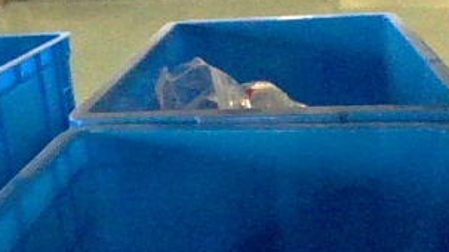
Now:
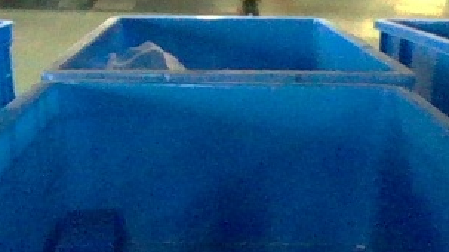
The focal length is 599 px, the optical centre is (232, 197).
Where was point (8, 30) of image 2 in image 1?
[66, 42]
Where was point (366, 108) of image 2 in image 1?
[422, 152]
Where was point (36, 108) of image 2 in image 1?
[54, 170]
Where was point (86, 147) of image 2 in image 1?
[117, 196]
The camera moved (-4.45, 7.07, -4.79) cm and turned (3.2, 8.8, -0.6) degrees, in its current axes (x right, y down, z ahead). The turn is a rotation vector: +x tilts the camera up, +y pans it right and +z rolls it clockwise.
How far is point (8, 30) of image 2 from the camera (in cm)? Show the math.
In image 1: (66, 42)
Lens distortion: small
Corrected for the turn = (66, 42) rotated by (-3.2, -8.8, 0.6) degrees = (-34, 67)
Shift in x = -34 - 8 = -42 px
Pixels from centre = -34 - 232 = -266 px
Depth = (focal length · move right - pixels from centre · move ahead) / shift = (599 · (-4.45) - (-266) · (-4.79)) / (-42) = (-2665.55 - 1274.14) / (-42) = -3939.69 / (-42) = 93.8 cm
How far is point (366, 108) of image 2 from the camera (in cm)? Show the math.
In image 1: (422, 152)
Lens distortion: small
Corrected for the turn = (422, 152) rotated by (-3.2, -8.8, 0.6) degrees = (325, 188)
Shift in y = 188 - 108 = 80 px
Pixels from centre = 188 - 197 = -9 px
Depth = (focal length · move down - pixels from centre · move ahead) / shift = (599 · 7.07 - (-9) · (-4.79)) / 80 = (4234.93 - 43.11) / 80 = 4191.82 / 80 = 52.4 cm
